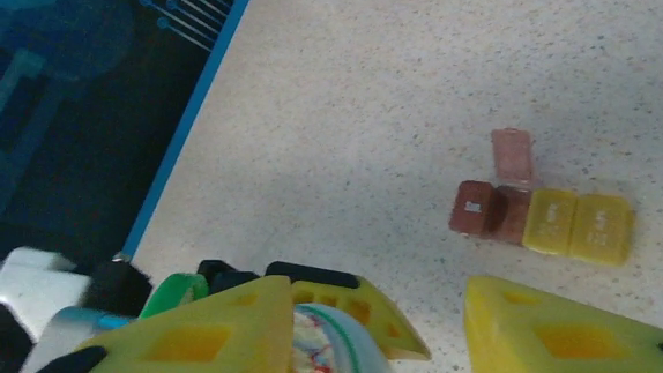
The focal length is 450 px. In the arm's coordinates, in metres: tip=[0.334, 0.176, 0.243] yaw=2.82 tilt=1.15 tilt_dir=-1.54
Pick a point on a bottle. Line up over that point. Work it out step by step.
Bottle: at (337, 363)
Going straight down, the gripper lands at: (639, 371)
Offset right in the image ≈ -0.025 m
Offset up in the image ≈ -0.009 m
Image right, in the arm's axes = (cos(yaw), sin(yaw)) = (cos(2.82), sin(2.82)) = (-0.949, 0.316)
Image up, in the arm's axes = (-sin(yaw), cos(yaw)) = (-0.316, -0.949)
Move = offset right * image right + offset up * image up = -0.025 * (-0.949, 0.316) + (-0.009) * (-0.316, -0.949) = (0.027, 0.001) m
Goal = tip + move = (0.334, 0.176) + (0.027, 0.001) = (0.361, 0.177) m
Length of the move = sqrt(0.027^2 + 0.001^2) = 0.027 m
Lined up to begin with (within 0.02 m)? 0.027 >= 0.02, so no
